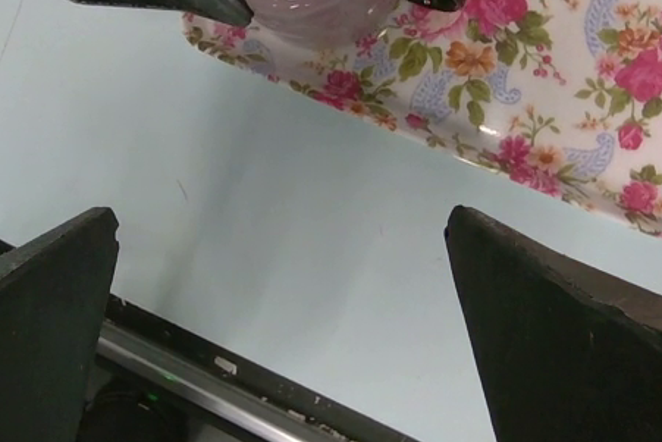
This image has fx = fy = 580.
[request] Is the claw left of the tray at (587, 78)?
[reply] yes
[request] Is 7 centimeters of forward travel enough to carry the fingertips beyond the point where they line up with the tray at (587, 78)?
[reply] no
